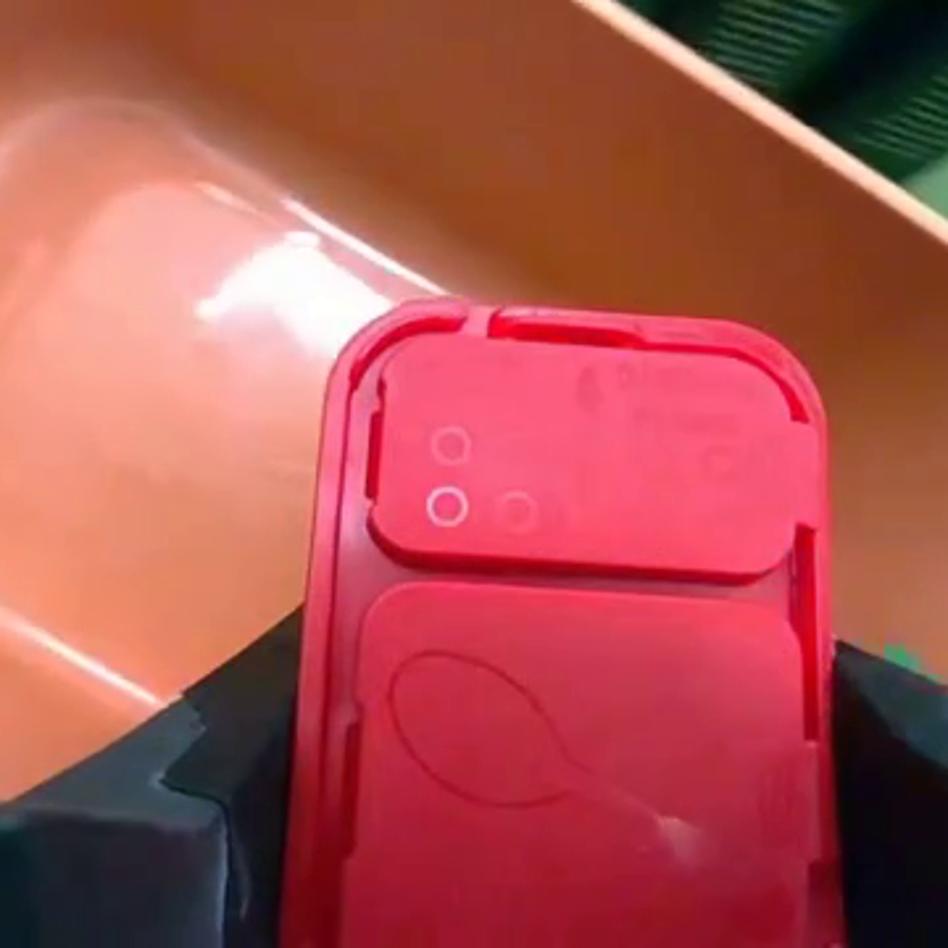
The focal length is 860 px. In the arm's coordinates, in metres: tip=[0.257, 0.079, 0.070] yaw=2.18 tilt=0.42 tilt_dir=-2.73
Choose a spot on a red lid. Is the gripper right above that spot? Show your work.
Red lid: pixel (562, 775)
Where the gripper would land: (536, 622)
Offset right in the picture ≈ -0.004 m
Offset up in the picture ≈ -0.008 m
Picture right, in the arm's axes = (cos(yaw), sin(yaw)) = (cos(2.18), sin(2.18)) = (-0.572, 0.820)
Picture up, in the arm's axes = (-sin(yaw), cos(yaw)) = (-0.820, -0.572)
Move = offset right × picture right + offset up × picture up = -0.004 × (-0.572, 0.820) + (-0.008) × (-0.820, -0.572) = (0.009, 0.001) m
Goal = tip + move = (0.257, 0.079) + (0.009, 0.001) = (0.266, 0.080) m
Distance to move = √(0.009² + 0.001²) = 0.009 m
Lined up (within 0.02 m)? 0.009 < 0.02, so yes
